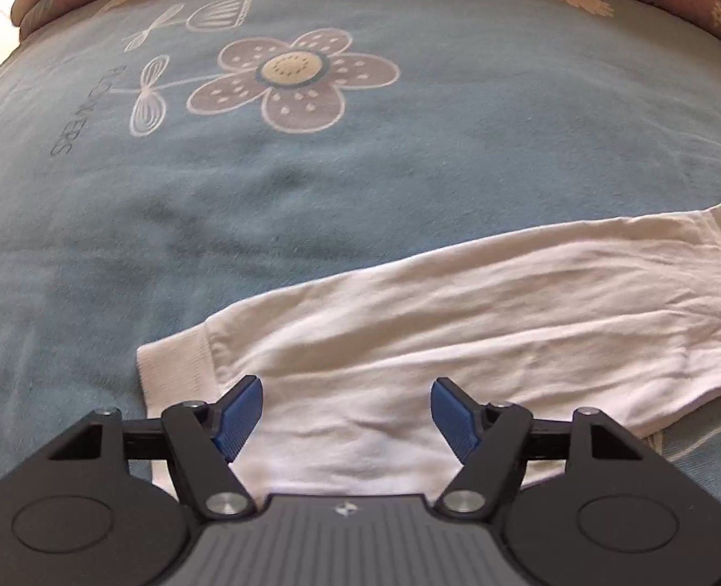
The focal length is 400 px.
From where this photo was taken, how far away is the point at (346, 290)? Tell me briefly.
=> Maybe 199 millimetres.
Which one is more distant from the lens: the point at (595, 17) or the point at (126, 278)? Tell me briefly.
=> Looks like the point at (595, 17).
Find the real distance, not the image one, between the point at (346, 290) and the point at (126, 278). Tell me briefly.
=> Around 135 millimetres, point to point.
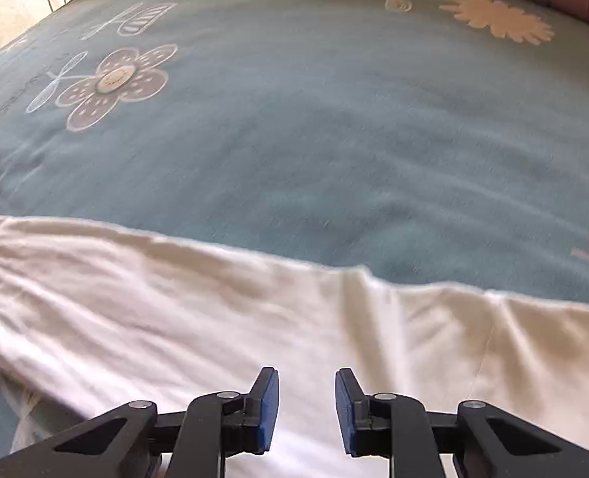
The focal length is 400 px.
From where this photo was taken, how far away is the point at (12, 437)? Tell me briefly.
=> Maybe 190 millimetres.
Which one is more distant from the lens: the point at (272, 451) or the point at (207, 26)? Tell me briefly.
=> Looks like the point at (207, 26).
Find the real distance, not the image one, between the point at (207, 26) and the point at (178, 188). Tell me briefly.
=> Around 302 millimetres, point to point.
